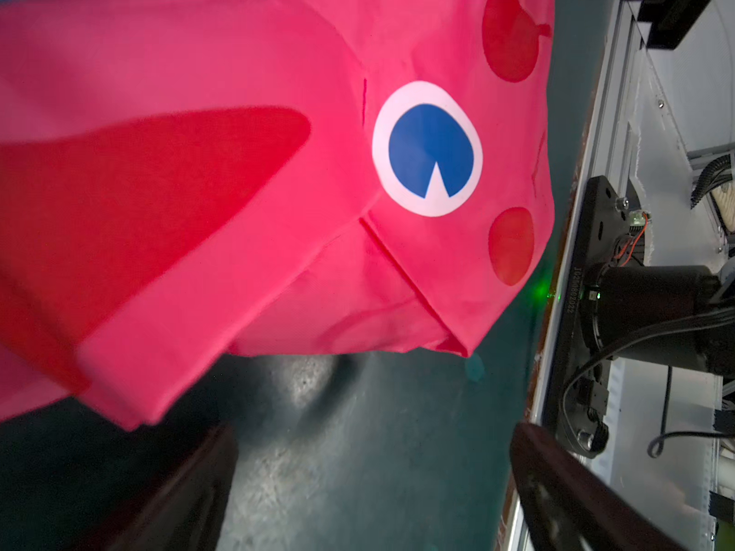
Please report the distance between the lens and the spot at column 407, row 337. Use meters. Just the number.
0.112
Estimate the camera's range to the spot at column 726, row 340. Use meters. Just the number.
0.165
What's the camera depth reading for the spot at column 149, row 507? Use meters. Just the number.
0.065
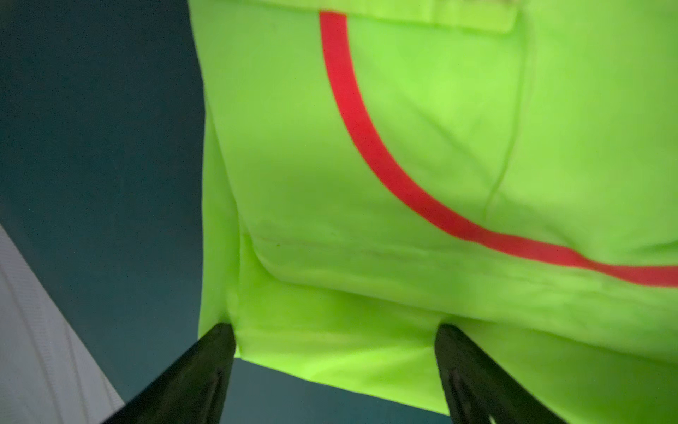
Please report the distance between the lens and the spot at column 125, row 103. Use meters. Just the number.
0.090
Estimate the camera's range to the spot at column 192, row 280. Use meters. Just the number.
0.117
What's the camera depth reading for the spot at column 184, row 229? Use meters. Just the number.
0.106
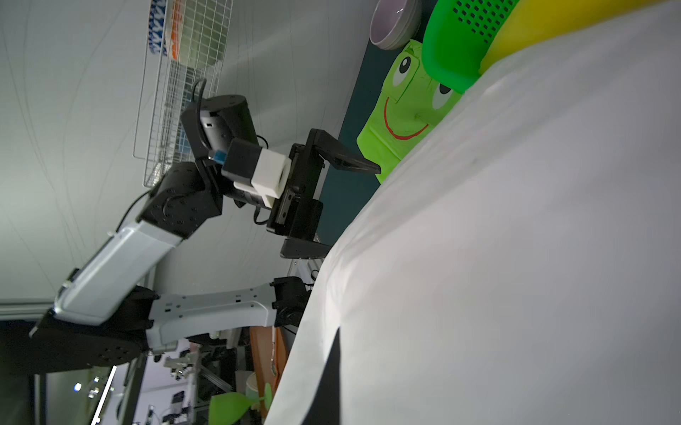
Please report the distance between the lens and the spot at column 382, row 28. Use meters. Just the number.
0.499
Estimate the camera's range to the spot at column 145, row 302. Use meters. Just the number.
0.369
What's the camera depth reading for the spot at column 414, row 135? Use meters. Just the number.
0.406
